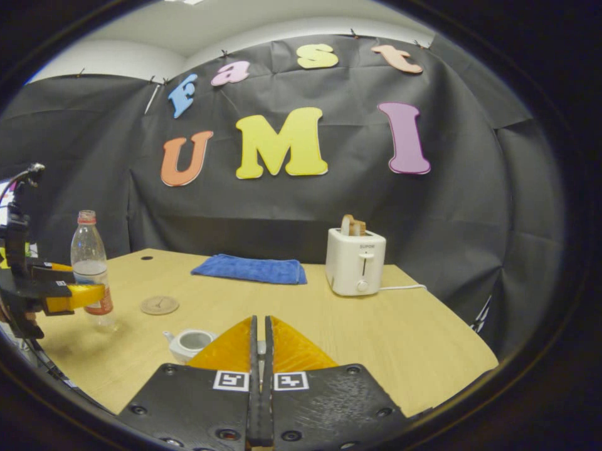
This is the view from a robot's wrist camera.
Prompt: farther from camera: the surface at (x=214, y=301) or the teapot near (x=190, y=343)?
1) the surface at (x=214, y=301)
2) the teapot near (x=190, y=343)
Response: 1) the surface at (x=214, y=301)

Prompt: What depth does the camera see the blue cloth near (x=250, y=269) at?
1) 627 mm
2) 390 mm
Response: 1) 627 mm

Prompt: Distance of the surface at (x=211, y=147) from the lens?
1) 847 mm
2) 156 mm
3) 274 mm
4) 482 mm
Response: 1) 847 mm

